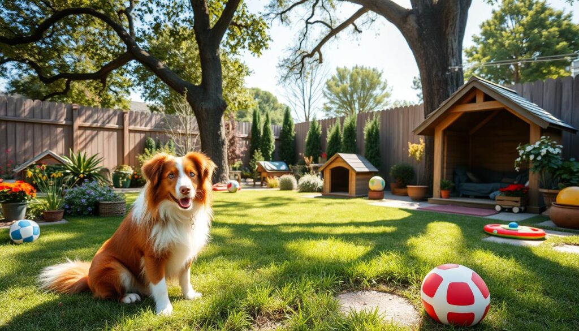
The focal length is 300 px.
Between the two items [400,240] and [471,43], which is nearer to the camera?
[400,240]

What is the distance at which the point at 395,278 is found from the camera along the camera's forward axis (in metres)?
2.53

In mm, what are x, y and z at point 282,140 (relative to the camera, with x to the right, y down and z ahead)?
(-388, -1365, 16609)

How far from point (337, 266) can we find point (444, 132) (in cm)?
665

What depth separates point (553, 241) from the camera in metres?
3.82

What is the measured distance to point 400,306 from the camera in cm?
211

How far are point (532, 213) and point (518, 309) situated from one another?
17.7 feet

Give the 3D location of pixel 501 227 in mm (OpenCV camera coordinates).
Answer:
(2965, 861, 4227)

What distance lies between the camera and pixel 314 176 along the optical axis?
1103 centimetres

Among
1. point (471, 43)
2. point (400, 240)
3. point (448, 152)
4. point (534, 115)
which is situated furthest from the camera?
point (471, 43)

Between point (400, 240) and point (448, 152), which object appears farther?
point (448, 152)

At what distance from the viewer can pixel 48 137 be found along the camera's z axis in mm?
10680

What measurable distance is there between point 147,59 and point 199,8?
90.9 inches

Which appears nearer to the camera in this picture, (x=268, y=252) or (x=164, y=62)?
(x=268, y=252)

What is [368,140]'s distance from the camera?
38.4 feet

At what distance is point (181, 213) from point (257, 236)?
210 centimetres

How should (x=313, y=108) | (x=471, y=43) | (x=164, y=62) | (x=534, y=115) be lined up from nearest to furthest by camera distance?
(x=534, y=115) < (x=164, y=62) < (x=471, y=43) < (x=313, y=108)

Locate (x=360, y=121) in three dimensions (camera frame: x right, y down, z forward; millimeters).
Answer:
(3044, -1892, 12984)

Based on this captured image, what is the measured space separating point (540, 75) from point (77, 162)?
2577 centimetres

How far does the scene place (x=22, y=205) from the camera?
464cm

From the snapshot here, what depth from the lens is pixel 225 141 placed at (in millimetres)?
9969

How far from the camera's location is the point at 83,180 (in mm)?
6766

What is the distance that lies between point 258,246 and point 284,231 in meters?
0.91
